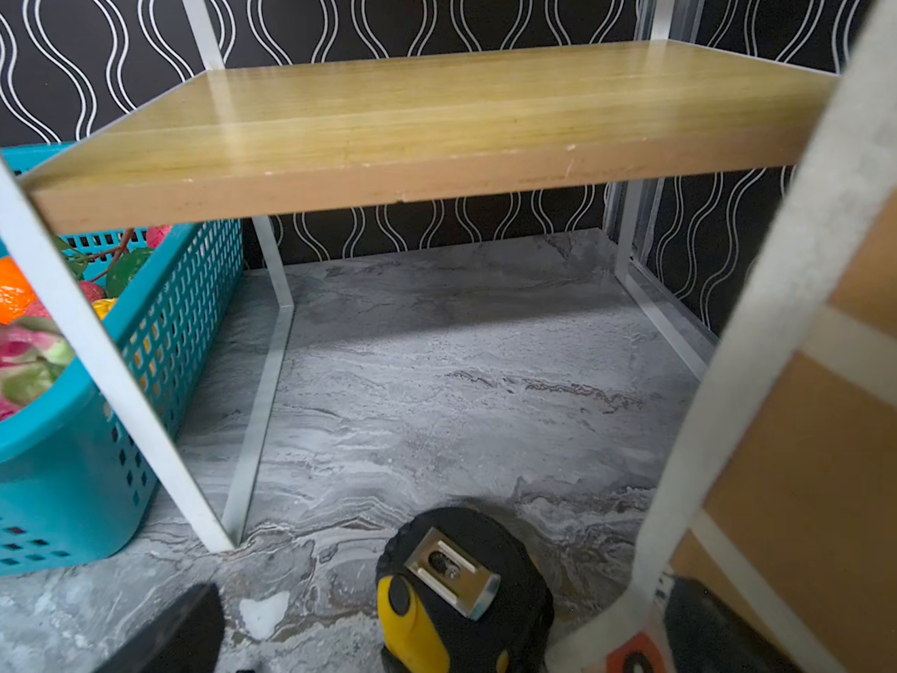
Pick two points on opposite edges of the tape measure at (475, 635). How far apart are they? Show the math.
Physical size ≈ 6.1 cm
Edge pixels: (384, 638), (548, 634)
Apparent size = sqrt((548 - 384)^2 + (638 - 634)^2) = 164 px
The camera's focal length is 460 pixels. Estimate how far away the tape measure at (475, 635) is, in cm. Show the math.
Depth = focal length * physical size / apparent size = 460 * 6.1 / 164 = 17.1 cm
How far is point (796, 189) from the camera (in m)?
0.079
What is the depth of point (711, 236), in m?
0.387
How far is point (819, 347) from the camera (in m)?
0.082
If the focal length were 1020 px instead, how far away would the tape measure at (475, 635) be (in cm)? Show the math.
Depth = focal length * physical size / apparent size = 1020 * 6.1 / 164 = 37.9 cm
